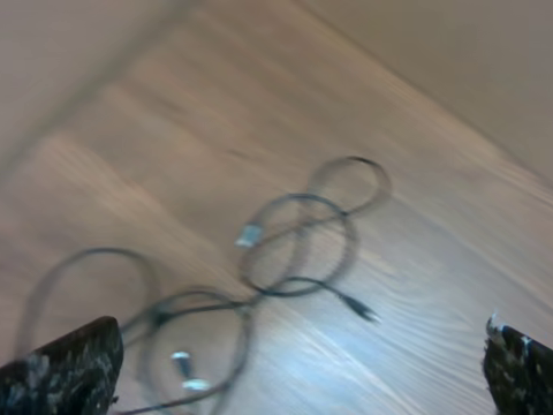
What is the distance between the camera and point (27, 204)? Tell me briefly.
=> Approximately 48.5cm.
Along the viewing direction, how far away is point (368, 271)? Tell me briefly.
=> Approximately 48.3cm.
Is it more than 110cm from the camera to point (462, 111)? Reply YES or NO.
=> NO
How far off is point (171, 68) from whoever took this picture? Tell me briefly.
=> 54.9cm or so.
is point (492, 105) further away than 30cm from cam
Reply YES or NO.
=> YES
What depth does the camera see point (361, 163) at? Tell me briefly.
=> Its depth is about 52.5cm.
how far away is point (492, 105) from point (27, 204)
Tell me briefly.
=> About 61.9cm apart.
